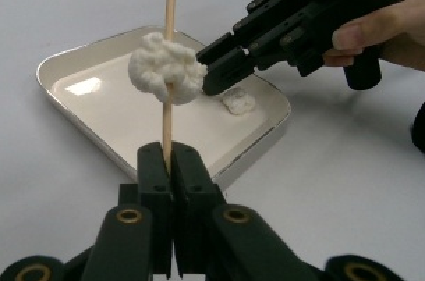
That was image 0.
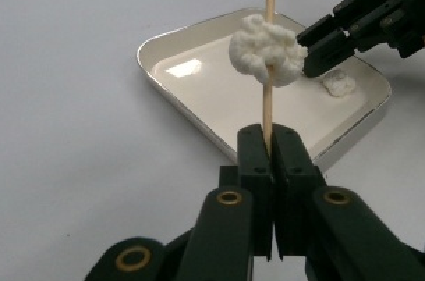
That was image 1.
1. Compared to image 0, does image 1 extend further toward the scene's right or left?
left
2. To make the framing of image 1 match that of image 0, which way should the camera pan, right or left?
right
